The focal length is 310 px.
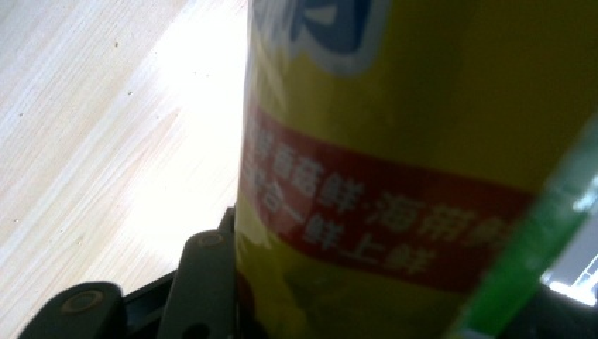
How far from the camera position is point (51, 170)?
8.31 inches

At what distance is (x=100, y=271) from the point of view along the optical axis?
306 mm

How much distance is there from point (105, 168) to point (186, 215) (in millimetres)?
137

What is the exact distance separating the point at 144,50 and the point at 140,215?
0.167m

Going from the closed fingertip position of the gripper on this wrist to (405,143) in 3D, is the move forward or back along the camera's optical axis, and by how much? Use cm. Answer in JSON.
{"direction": "back", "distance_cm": 6.6}

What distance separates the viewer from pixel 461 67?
1.66 inches

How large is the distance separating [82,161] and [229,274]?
21.2 cm

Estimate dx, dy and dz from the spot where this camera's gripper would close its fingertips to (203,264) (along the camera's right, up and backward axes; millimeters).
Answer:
(-31, -16, 39)

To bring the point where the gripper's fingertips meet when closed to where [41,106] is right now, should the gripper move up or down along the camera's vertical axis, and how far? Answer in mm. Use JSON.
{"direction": "up", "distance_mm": 43}

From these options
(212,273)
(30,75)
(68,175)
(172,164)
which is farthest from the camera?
(172,164)

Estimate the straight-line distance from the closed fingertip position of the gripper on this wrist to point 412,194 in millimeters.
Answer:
64

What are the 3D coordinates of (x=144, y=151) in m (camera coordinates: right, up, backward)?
(-0.130, 0.015, -0.259)

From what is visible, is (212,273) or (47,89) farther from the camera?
(47,89)

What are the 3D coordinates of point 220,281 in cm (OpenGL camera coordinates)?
(-1.7, -2.5, -6.8)

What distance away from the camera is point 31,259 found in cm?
24.4

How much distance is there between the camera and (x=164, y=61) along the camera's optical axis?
226mm

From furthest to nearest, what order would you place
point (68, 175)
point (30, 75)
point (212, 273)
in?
point (68, 175), point (30, 75), point (212, 273)

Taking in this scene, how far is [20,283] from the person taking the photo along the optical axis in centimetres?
24.8

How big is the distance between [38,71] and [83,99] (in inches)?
1.22

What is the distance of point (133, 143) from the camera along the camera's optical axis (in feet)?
0.805

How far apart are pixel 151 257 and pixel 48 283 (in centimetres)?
10.6

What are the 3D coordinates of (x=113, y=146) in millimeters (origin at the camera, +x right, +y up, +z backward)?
(-142, 18, -234)

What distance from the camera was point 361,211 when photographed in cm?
5.2

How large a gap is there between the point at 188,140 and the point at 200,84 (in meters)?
0.057

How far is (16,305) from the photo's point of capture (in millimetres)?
255

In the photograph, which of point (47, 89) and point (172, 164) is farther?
point (172, 164)

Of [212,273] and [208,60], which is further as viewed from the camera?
[208,60]
